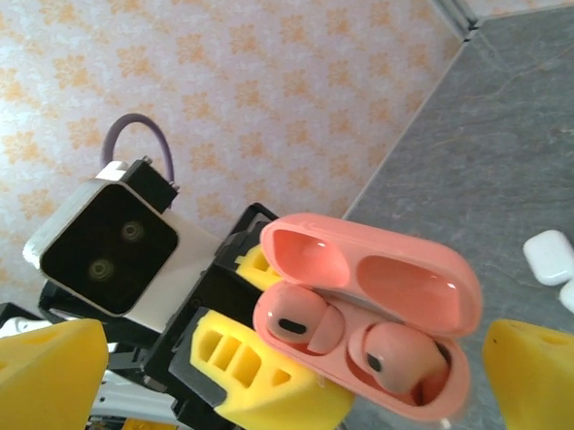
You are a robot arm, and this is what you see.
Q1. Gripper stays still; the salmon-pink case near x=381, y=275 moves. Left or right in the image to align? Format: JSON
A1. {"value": "left"}

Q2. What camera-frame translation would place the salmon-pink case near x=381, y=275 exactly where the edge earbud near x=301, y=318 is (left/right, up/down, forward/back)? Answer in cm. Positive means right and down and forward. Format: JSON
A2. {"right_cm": -2.0, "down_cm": 1.2, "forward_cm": 0.5}

